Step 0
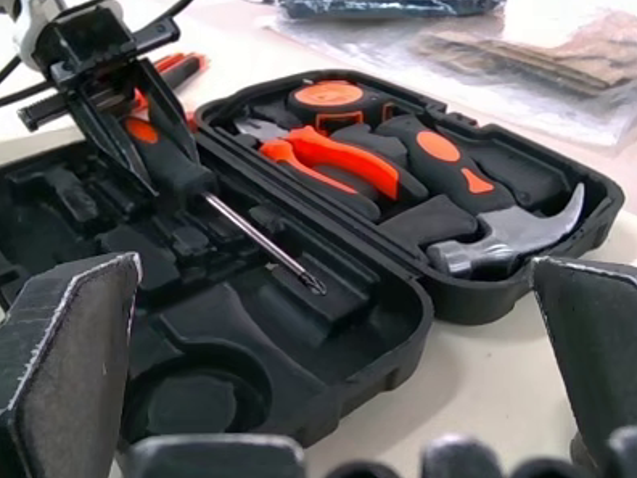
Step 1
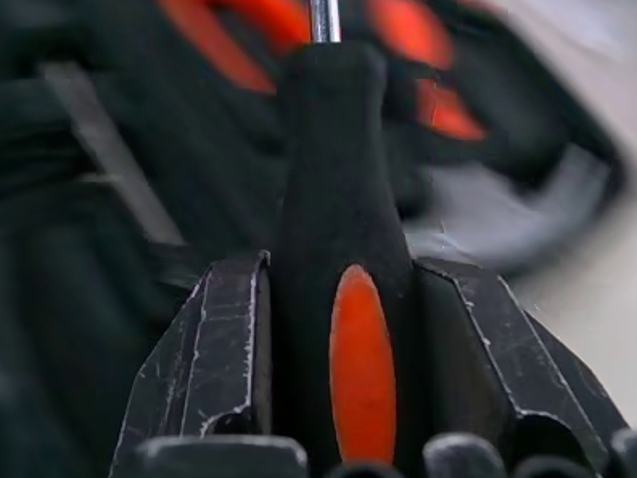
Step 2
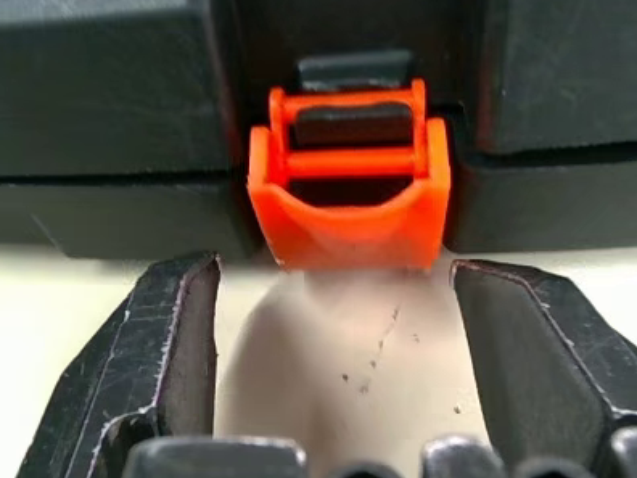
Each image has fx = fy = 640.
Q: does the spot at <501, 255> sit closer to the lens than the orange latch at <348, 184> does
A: No
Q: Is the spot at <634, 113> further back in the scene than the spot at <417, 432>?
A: No
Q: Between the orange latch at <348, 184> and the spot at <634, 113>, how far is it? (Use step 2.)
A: 0.038 m
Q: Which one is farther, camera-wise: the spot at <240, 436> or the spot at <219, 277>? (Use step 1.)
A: The spot at <219, 277>
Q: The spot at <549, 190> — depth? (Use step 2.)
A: 0.089 m
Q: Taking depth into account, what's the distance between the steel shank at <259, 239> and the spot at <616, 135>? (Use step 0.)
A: 0.297 m
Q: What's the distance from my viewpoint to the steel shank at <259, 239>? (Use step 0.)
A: 0.302 m
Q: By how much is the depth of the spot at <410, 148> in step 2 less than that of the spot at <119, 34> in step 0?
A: 0.237 m
